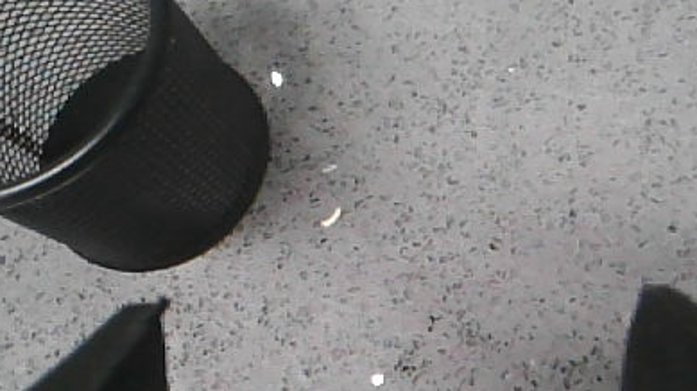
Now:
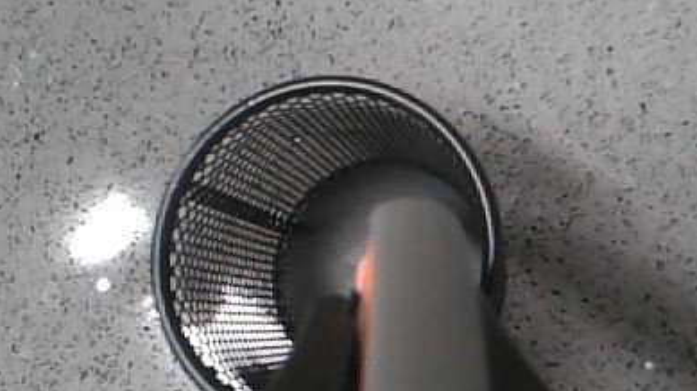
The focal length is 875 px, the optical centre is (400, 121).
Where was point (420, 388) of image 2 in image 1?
moved
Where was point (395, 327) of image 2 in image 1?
moved
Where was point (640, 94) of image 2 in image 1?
out of view
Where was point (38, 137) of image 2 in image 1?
out of view
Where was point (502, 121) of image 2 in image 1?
out of view
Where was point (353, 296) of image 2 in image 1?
on the gripper
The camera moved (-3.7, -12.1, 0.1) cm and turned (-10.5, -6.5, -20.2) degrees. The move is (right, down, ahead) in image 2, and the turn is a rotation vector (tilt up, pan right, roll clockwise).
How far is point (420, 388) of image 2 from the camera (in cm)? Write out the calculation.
Match in image 1: it moved, so can't triangulate
Depth by eye ≈ 7.8 cm
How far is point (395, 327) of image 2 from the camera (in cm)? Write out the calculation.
Match in image 1: it moved, so can't triangulate
Depth by eye ≈ 8.7 cm
